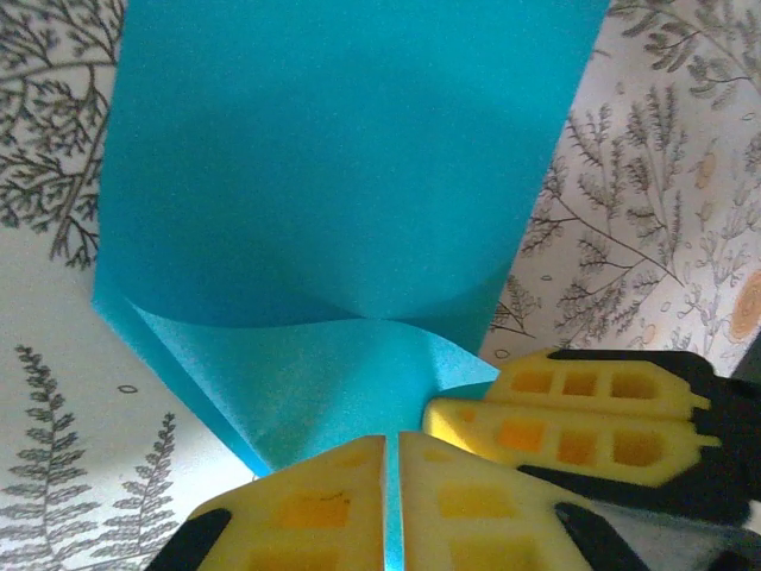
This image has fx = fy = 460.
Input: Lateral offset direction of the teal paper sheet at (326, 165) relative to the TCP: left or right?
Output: left
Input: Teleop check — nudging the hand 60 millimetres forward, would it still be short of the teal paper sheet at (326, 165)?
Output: no
